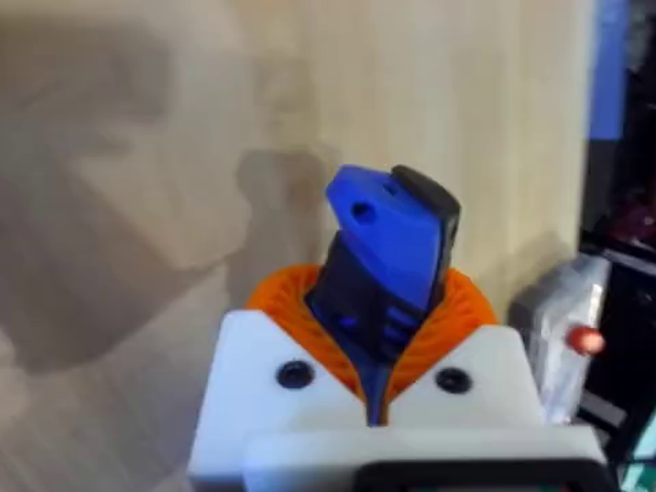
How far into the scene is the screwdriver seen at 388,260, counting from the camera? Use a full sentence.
The estimated depth of the screwdriver seen at 388,260 from the camera is 0.159 m.
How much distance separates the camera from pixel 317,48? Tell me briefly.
Pixel 317,48 is at a depth of 0.201 m.
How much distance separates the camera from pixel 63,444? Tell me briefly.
The depth at pixel 63,444 is 0.187 m.
